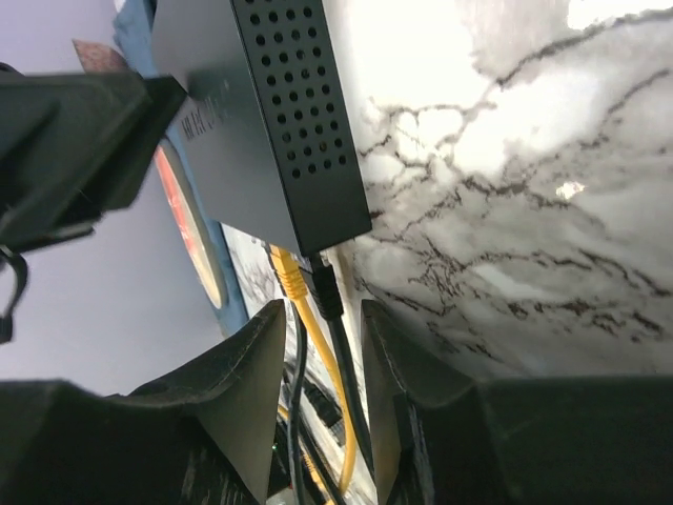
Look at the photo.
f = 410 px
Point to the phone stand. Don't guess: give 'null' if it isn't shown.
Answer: null
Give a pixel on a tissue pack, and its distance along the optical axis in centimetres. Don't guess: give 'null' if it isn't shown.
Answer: null
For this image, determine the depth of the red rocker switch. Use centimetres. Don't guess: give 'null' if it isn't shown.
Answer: null
